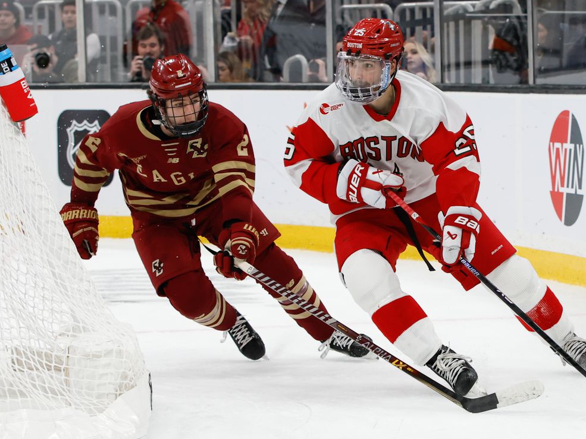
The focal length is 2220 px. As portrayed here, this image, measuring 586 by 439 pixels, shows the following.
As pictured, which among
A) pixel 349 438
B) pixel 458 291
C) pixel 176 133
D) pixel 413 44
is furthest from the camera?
pixel 413 44

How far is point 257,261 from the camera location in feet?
22.9

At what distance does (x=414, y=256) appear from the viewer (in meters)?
11.4

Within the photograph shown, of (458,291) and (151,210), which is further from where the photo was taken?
(458,291)

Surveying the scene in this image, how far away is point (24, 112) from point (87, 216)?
798 millimetres

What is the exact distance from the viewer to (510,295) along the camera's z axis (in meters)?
6.57

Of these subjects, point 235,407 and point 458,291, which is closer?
point 235,407

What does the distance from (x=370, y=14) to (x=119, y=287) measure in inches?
106

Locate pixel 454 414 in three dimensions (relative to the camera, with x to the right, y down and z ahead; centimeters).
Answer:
(43, 52, 590)

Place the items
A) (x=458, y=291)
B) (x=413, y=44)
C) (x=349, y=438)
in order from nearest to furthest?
(x=349, y=438) → (x=458, y=291) → (x=413, y=44)

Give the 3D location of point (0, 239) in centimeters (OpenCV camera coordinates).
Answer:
(-74, 5, 563)

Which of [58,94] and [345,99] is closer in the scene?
[345,99]

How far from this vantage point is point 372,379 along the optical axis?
6758mm

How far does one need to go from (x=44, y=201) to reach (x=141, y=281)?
460cm

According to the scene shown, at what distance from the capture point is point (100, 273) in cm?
1114

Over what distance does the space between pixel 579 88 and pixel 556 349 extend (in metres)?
3.51

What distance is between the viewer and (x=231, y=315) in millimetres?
7088

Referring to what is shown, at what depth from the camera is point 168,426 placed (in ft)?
19.0

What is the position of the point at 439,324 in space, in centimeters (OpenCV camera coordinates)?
(56, 40, 848)

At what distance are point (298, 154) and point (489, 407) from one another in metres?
1.06

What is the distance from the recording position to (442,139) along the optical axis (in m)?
6.38

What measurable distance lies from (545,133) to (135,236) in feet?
11.2

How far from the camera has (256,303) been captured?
373 inches
